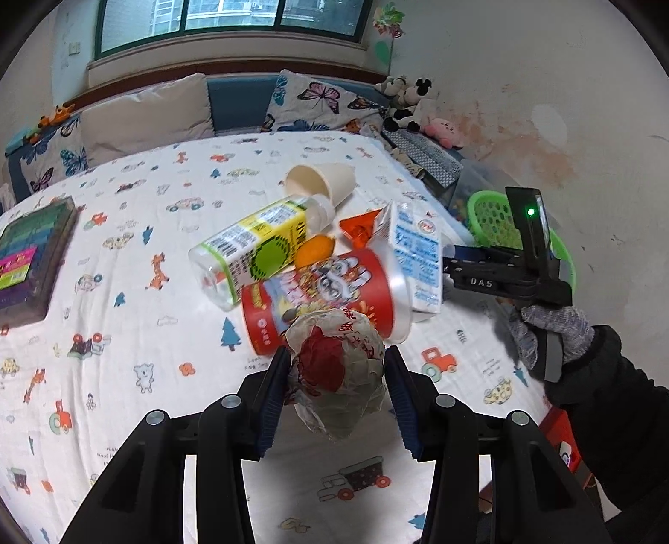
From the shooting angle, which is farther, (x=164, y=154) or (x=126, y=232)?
(x=164, y=154)

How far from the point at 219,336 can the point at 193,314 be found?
36 mm

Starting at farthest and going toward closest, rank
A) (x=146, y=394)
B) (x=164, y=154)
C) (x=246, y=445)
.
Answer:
(x=164, y=154), (x=146, y=394), (x=246, y=445)

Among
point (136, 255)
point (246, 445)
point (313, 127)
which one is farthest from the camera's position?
point (313, 127)

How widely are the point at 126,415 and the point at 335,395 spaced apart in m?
0.18

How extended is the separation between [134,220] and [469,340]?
0.45 meters

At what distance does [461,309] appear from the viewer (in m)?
0.28

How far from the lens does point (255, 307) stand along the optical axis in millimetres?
159

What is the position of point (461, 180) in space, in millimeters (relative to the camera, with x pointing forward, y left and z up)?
(901, -497, 365)

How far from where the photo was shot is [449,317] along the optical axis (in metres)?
0.27

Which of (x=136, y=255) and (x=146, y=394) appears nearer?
(x=146, y=394)

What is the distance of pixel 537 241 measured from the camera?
0.593 ft

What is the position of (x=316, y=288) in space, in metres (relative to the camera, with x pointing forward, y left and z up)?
(0.167, 0.012, -0.010)

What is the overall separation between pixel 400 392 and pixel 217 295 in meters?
0.18

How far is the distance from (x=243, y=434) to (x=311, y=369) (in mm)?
43

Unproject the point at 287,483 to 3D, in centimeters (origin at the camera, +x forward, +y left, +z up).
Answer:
(14.0, 3.4, -15.0)

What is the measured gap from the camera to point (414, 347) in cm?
23.8

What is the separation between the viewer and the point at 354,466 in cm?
15.7

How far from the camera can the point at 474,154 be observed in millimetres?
1084

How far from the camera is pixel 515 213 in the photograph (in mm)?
191

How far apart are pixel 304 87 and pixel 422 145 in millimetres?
624

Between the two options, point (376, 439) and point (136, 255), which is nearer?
point (376, 439)

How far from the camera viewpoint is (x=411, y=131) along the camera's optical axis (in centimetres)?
118.5
